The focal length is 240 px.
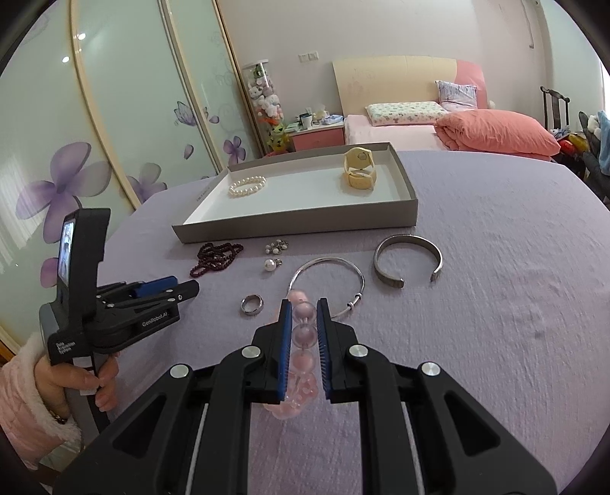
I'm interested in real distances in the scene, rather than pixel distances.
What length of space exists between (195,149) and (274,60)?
1.23 metres

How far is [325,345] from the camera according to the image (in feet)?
0.26

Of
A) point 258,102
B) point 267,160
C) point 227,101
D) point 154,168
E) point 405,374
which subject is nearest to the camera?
point 405,374

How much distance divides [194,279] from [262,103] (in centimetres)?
206.7

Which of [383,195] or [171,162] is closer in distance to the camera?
[383,195]

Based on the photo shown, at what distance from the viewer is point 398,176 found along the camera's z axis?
310 mm

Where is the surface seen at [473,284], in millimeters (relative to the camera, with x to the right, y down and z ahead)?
(151, 33, 169)

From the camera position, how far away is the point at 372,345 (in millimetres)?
159

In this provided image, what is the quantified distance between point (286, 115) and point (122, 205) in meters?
1.79

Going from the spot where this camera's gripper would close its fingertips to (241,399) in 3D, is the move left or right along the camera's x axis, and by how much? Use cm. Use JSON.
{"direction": "left", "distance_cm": 1.8}

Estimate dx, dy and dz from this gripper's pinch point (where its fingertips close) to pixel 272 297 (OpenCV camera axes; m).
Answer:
(-0.031, 0.011, 0.087)

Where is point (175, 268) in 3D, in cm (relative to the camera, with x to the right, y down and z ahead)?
(-17.8, 2.9, 28.8)

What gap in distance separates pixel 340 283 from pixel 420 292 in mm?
73

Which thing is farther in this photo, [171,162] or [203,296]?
[171,162]

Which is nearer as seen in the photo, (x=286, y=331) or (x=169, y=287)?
(x=286, y=331)

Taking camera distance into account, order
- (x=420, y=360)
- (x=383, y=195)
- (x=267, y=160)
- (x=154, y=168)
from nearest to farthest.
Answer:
(x=420, y=360), (x=383, y=195), (x=267, y=160), (x=154, y=168)

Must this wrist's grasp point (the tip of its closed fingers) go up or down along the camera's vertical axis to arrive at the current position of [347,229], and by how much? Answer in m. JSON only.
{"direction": "up", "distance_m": 0.057}

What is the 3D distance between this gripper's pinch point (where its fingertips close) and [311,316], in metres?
0.01

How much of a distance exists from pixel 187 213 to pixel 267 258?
0.18 meters

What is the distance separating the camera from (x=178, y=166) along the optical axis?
1193 mm

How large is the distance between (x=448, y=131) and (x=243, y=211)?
1.37 meters

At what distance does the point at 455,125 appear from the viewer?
93.3 centimetres

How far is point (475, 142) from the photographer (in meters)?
0.82

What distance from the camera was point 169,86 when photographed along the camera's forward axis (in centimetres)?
101.2

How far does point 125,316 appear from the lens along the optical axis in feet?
0.41

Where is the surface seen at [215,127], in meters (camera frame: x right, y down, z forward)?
(-0.660, -0.896, 1.505)

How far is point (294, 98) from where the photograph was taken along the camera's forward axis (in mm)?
1921
